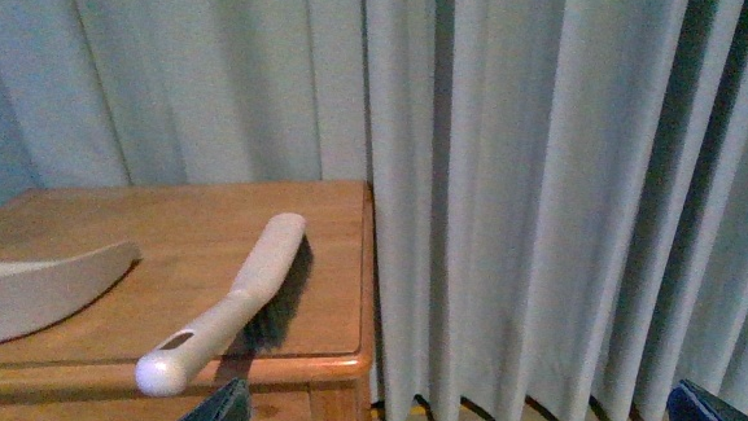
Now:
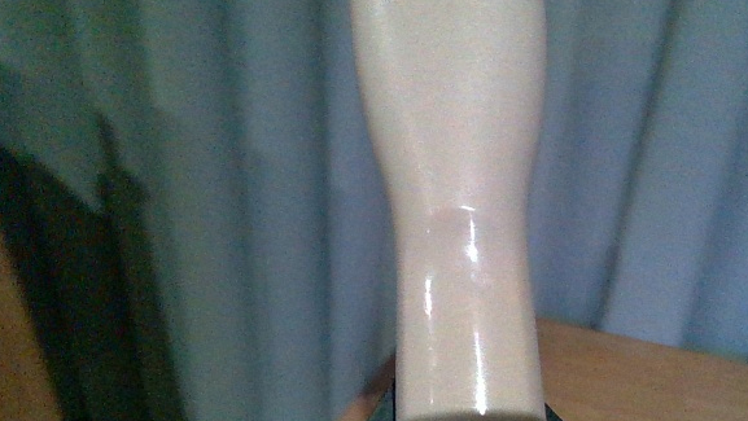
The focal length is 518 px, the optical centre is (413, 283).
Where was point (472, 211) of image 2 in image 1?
out of view
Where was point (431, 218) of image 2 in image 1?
out of view
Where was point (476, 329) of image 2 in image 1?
out of view
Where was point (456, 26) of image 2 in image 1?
out of view
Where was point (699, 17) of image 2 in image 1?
out of view
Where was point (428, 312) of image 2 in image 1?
out of view
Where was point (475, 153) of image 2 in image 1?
out of view
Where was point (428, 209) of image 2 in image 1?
out of view
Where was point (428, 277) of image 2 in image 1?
out of view
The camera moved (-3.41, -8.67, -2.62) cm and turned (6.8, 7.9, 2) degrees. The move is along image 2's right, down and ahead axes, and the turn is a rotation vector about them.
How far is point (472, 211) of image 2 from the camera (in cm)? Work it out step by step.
Same point in image 1: out of view, so can't triangulate
Estimated depth ≈ 8.4 cm
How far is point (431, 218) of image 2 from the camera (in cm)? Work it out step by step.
Same point in image 1: out of view, so can't triangulate
Estimated depth ≈ 8.4 cm
